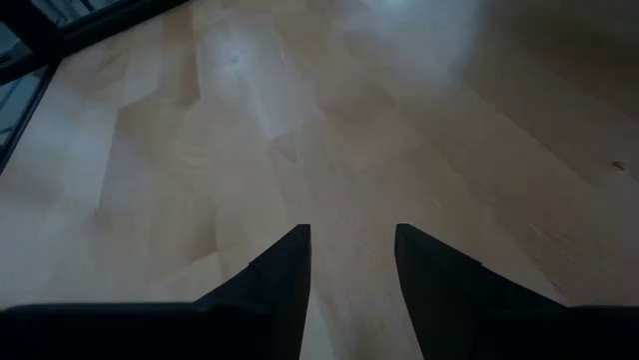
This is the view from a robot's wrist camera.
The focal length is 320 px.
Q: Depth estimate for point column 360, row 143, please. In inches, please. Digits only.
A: 7.7
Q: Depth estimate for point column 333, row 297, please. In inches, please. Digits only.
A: 5.6
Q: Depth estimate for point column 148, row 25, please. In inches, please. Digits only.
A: 17.7
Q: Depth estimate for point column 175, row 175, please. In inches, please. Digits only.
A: 8.9
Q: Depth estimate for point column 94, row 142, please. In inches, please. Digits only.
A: 11.3
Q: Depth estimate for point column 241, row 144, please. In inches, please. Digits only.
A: 8.9
